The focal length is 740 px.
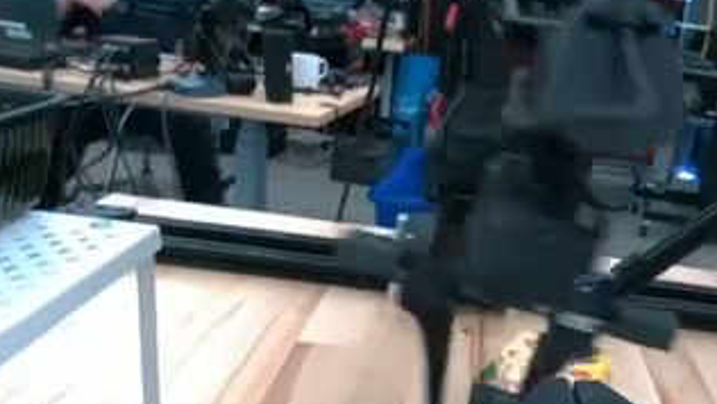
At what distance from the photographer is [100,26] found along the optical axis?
2.43m

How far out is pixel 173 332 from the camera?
1.891ft

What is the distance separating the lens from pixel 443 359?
384mm

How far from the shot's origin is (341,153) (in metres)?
2.12

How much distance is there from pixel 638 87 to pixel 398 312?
36.8 cm

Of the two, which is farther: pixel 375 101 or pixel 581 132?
pixel 375 101

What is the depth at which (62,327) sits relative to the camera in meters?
0.58

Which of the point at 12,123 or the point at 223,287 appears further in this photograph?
the point at 223,287

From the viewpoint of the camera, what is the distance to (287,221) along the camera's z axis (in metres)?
0.83

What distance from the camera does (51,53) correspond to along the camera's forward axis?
2.22 metres

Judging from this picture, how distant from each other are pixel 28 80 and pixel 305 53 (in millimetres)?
698

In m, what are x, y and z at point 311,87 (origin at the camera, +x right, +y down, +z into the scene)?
(-0.117, -0.317, 2.195)

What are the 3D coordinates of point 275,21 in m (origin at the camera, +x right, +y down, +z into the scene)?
(-0.214, -0.495, 2.203)

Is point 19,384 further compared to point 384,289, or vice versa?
point 384,289

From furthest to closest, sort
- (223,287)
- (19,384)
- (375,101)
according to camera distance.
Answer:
1. (375,101)
2. (223,287)
3. (19,384)

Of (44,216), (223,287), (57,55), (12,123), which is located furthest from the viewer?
(57,55)

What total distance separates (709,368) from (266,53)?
166.0cm

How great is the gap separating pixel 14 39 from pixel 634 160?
2.25 metres

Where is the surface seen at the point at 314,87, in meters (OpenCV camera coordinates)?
(-0.111, -0.318, 2.200)

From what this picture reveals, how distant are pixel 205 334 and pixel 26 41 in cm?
193.1

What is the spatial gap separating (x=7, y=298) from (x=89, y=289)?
0.04 m

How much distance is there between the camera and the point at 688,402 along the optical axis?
0.50 meters

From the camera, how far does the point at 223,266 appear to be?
706 mm
